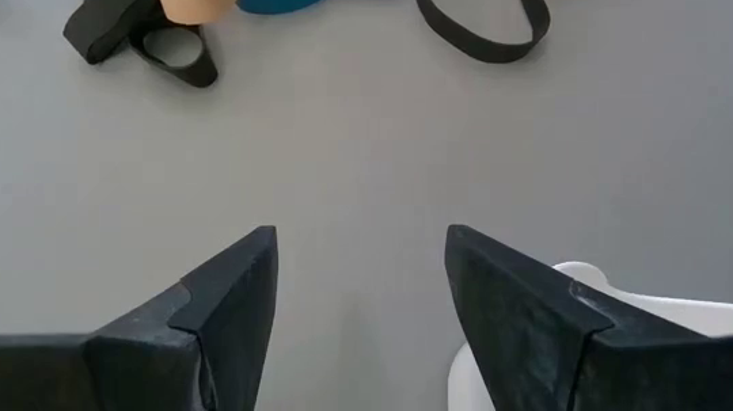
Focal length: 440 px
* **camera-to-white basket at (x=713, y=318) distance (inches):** 6.5
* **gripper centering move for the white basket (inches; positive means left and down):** (-5.5, 2.1)
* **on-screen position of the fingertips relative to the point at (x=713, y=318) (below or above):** above
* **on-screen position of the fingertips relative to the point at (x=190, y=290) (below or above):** above
